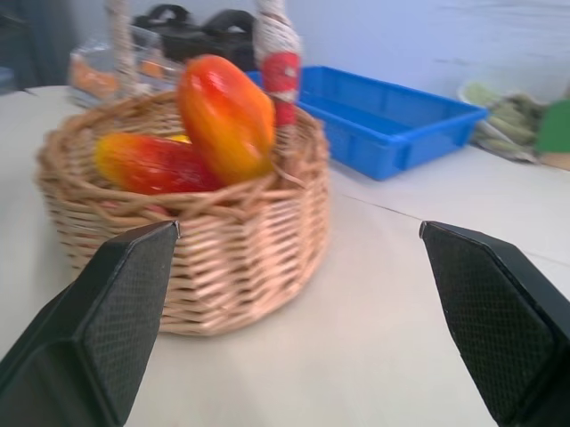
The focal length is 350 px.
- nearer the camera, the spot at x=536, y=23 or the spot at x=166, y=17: The spot at x=536, y=23.
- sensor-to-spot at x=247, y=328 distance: 24.1 cm.
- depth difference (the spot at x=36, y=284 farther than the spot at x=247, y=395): 7.1 cm.
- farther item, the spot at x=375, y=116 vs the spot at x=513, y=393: The spot at x=375, y=116.
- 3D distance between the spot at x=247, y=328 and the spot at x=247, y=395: 4.8 cm.
